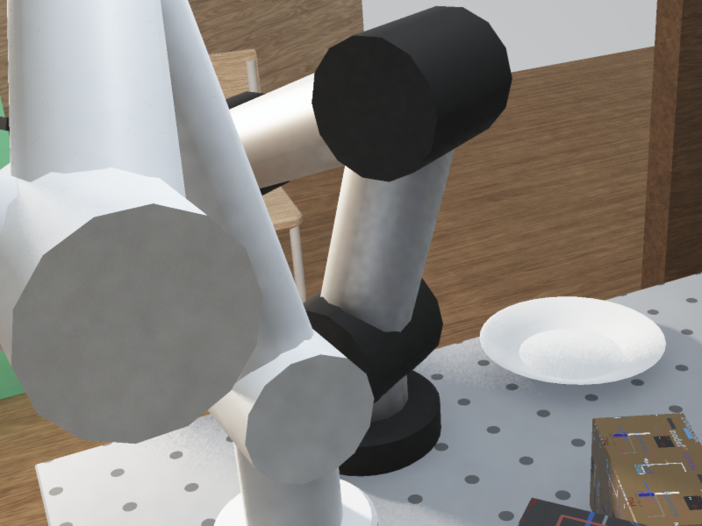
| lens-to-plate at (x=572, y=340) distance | 93.0 cm. |
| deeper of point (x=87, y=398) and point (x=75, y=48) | Point (x=75, y=48). |
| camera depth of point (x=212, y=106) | 50.9 cm. |
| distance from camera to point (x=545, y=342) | 93.1 cm. |
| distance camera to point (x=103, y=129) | 36.0 cm. |
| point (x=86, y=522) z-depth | 73.7 cm. |
